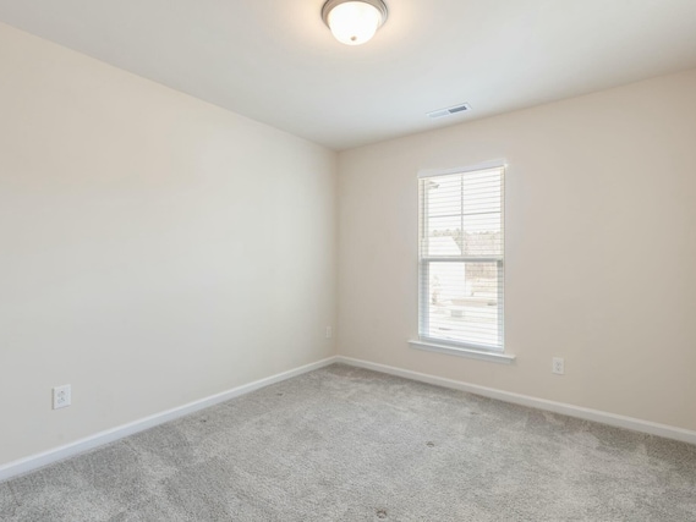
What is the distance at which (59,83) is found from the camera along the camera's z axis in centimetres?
214

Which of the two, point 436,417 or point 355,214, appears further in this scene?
point 355,214

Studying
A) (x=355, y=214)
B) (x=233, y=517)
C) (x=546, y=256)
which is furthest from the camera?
(x=355, y=214)

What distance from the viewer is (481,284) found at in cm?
332

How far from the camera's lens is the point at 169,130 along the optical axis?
2.69 metres

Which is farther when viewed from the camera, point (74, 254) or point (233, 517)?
point (74, 254)

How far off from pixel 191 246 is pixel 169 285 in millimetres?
342

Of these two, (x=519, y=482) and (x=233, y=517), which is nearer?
(x=233, y=517)

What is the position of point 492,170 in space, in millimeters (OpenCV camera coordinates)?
(1239, -782, 3254)

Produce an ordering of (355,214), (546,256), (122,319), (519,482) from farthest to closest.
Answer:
1. (355,214)
2. (546,256)
3. (122,319)
4. (519,482)

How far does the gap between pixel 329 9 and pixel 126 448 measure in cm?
275

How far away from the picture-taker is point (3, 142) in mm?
1941

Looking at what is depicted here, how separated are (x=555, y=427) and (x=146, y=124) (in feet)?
11.7

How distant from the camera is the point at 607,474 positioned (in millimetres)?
2084

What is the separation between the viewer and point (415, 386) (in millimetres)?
3478

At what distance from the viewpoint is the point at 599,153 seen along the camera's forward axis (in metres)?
2.77

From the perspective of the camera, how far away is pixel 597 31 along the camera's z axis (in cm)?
206

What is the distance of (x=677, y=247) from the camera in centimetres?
252

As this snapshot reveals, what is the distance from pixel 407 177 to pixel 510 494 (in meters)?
2.72

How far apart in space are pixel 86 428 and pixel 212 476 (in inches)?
36.5

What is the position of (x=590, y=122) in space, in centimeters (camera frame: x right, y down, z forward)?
(178, -102, 280)

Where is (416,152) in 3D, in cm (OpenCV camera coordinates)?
(66, -107, 367)

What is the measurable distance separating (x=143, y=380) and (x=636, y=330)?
344cm
